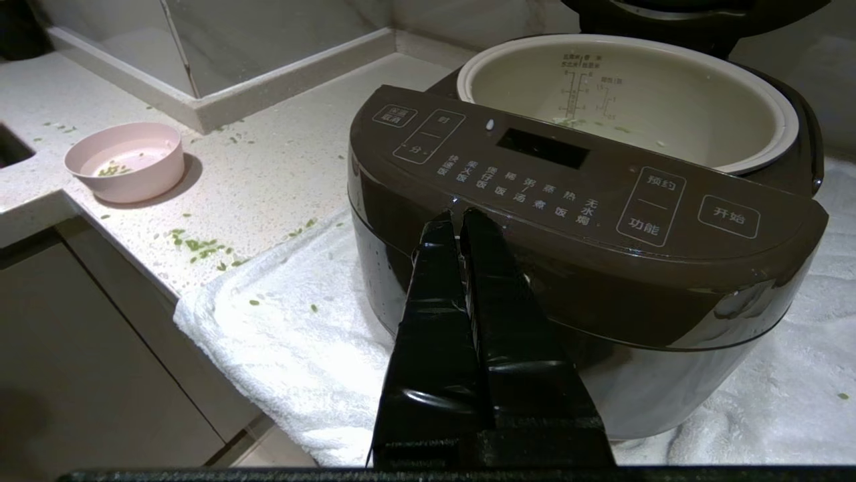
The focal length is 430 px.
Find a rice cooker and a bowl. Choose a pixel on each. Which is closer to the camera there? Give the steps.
Rice cooker: pixel (598, 169), depth ≈ 19.6 cm
Bowl: pixel (117, 163), depth ≈ 52.9 cm
Comparison: 19.6 < 52.9
Closer: rice cooker
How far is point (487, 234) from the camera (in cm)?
12.9
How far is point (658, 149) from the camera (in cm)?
42.1
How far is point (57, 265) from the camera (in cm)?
56.2
